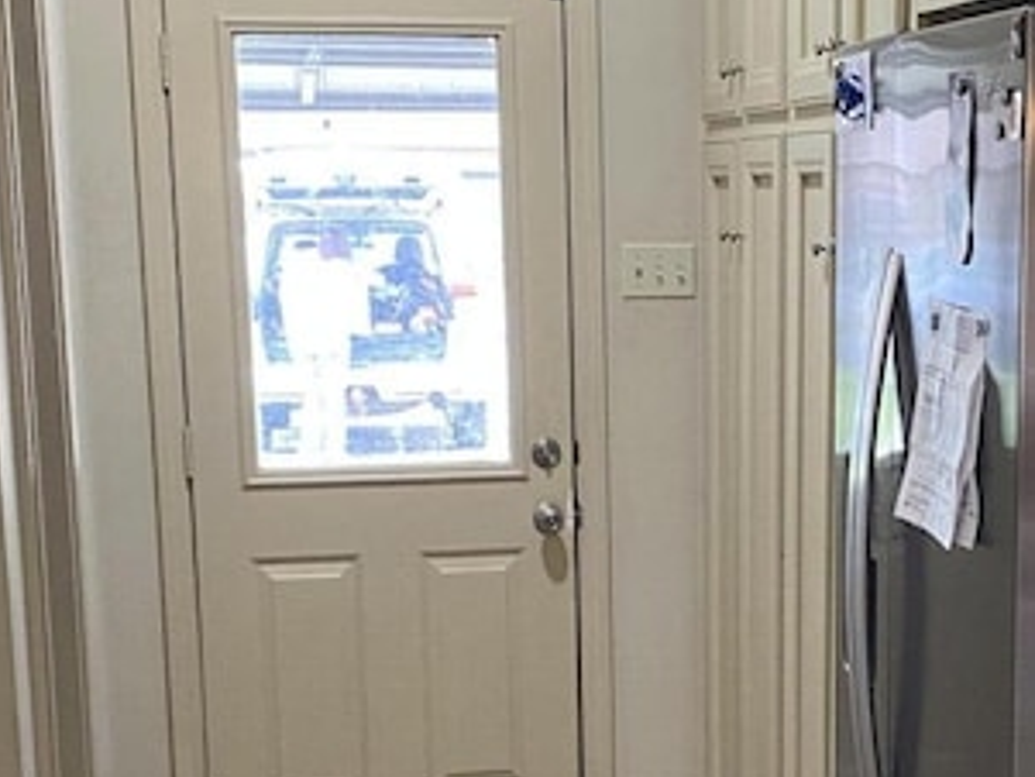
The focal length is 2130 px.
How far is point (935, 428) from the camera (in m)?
2.455
